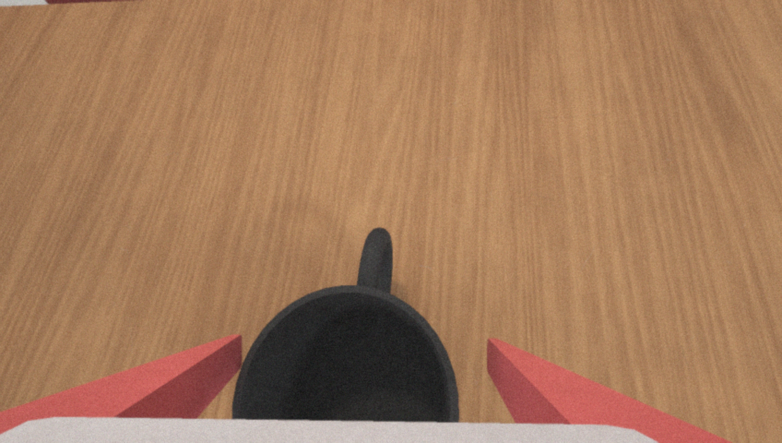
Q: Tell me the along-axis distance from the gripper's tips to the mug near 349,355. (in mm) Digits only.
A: 62
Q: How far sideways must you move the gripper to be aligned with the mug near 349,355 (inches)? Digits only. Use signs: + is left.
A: 0.5
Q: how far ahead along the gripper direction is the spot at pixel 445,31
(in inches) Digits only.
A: 6.1
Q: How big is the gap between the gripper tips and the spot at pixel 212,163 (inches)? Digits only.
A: 8.0
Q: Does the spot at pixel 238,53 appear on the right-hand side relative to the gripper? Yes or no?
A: No.
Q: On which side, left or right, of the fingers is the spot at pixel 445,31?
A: right
